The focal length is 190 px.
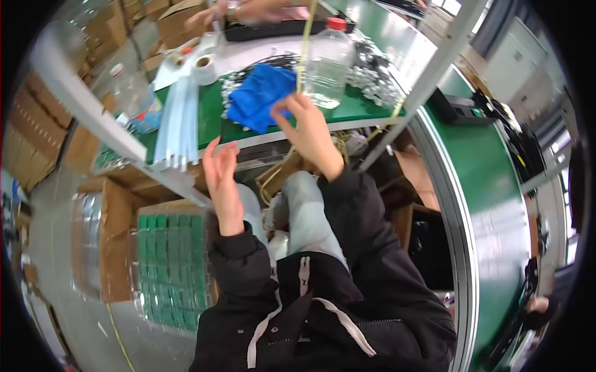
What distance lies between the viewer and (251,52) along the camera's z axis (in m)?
0.490

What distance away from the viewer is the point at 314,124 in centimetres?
27.8

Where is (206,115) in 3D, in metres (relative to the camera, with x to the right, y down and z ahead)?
(-0.218, -0.177, 0.422)

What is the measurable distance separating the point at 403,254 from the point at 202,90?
24.98 inches

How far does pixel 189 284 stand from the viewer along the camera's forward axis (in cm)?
68.2

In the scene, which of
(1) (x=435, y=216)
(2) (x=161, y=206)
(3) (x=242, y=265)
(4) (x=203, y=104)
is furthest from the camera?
(2) (x=161, y=206)

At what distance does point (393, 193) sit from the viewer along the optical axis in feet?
3.259

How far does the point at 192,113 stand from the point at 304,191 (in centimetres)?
39.7

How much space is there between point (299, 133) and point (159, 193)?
4.264ft

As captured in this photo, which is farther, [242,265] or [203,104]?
[203,104]

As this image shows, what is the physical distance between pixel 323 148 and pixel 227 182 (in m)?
0.154

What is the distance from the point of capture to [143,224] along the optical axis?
2.515 feet

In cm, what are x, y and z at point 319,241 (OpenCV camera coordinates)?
(7.5, 15.9, 52.2)

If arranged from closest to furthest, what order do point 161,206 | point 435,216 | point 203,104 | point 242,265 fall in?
point 242,265 < point 203,104 < point 435,216 < point 161,206

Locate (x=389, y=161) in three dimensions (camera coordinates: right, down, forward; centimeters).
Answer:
(67.3, -16.8, 120.4)

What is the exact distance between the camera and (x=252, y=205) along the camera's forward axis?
0.566 metres

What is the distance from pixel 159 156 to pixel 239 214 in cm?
26.6

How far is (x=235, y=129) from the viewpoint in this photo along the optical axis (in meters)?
0.411

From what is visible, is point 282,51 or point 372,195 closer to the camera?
point 372,195

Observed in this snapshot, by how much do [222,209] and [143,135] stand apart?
379 mm

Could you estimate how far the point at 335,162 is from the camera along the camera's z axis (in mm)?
299

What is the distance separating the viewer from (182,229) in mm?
775
